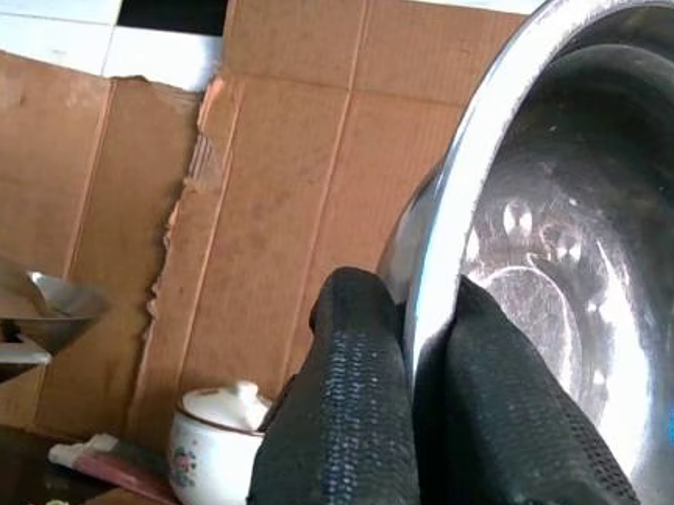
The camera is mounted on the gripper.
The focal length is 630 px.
Which is nearer in depth, pixel 220,109 or pixel 66,449? -> Pixel 66,449
What's the straight distance from pixel 66,449 over to pixel 492,72? -> 61.5 cm
How far away does pixel 492,72 sit from the point where this was shot? -> 8.8 cm
